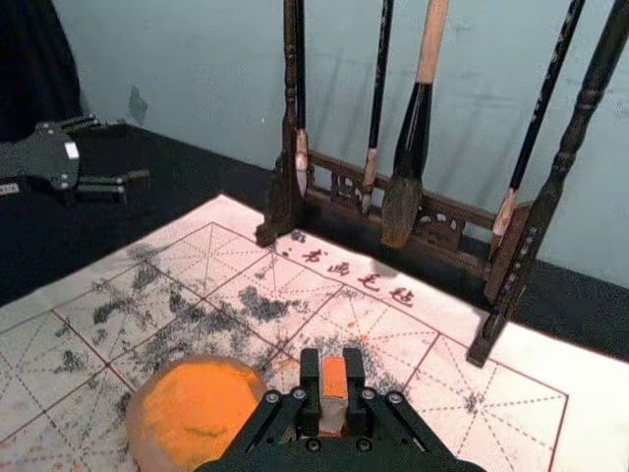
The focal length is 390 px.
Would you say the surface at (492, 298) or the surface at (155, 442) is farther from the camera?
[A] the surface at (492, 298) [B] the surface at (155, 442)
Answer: A
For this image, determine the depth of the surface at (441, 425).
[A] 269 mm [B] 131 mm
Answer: A
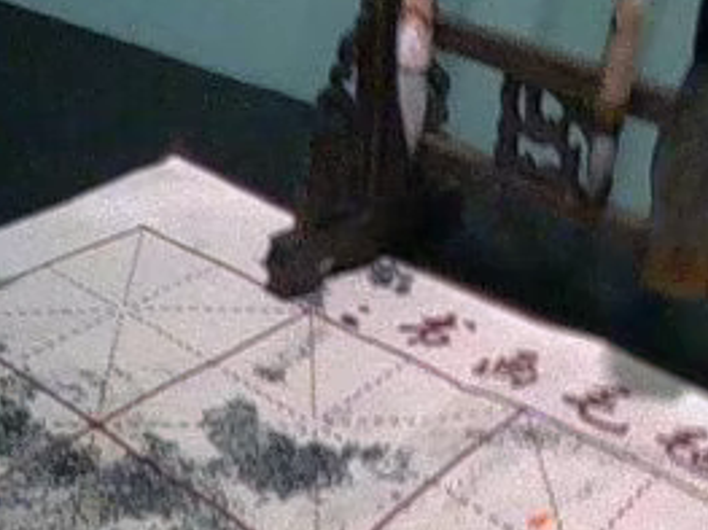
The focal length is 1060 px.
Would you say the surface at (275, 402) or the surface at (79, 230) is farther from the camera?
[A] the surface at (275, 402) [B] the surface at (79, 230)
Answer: B
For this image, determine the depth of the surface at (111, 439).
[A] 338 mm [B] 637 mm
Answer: A
